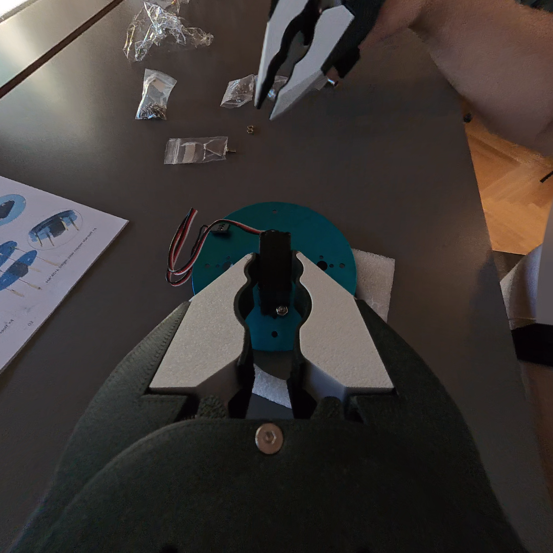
Pixel 408,219 appears at a camera distance of 8 inches.
Measured from the camera, pixel 539,473 is 5 inches away.
Looking at pixel 21,270 and pixel 229,151, what sits nearer the lens is pixel 21,270.
Measured from the camera, pixel 463,378 is 6 inches away.
Straight-line distance, pixel 463,378 to pixel 21,270: 13 inches.
